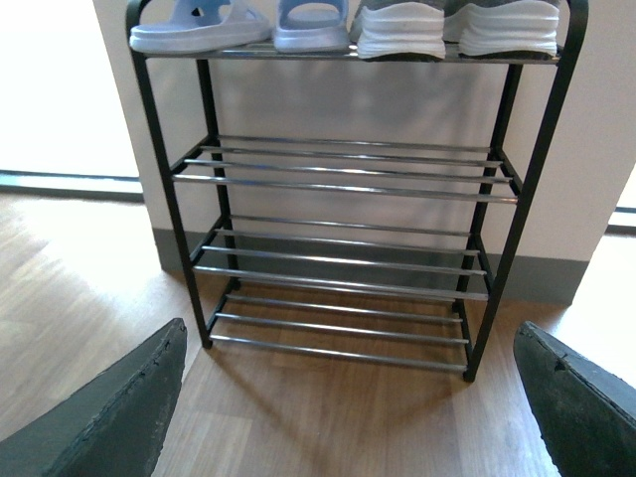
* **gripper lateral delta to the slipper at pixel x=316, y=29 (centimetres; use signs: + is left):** +1.1
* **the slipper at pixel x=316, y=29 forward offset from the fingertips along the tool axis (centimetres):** 40.8
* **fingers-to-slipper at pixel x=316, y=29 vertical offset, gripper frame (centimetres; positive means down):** -5.7
